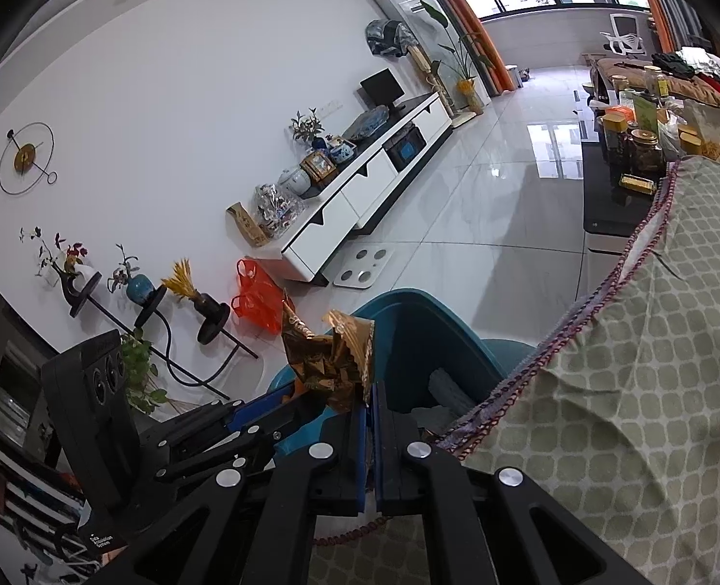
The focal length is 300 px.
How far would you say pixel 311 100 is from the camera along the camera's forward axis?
1.732 m

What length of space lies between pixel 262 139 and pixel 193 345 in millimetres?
1246

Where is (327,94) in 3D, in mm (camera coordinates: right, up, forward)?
(-241, 1452, 1811)

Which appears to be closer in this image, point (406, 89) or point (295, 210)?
point (295, 210)

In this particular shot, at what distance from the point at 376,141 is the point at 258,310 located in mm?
1251

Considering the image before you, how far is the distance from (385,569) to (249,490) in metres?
0.071

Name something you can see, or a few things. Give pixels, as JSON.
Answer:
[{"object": "green patterned cloth", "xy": [637, 394]}, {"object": "crumpled gold wrapper", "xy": [330, 361]}]

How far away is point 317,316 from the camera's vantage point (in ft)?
4.921

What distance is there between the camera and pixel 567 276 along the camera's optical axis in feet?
2.894

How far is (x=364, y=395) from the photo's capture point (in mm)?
103

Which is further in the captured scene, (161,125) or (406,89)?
(406,89)

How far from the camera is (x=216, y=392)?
140.8 cm

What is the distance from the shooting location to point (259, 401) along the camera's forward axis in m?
0.184

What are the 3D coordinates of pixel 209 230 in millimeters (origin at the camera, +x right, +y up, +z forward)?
(-796, 342, 1418)

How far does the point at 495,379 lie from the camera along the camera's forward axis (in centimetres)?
18.6

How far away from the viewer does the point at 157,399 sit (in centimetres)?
113.7

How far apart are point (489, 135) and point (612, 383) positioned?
2.406 metres

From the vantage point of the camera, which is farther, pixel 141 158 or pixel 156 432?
pixel 141 158
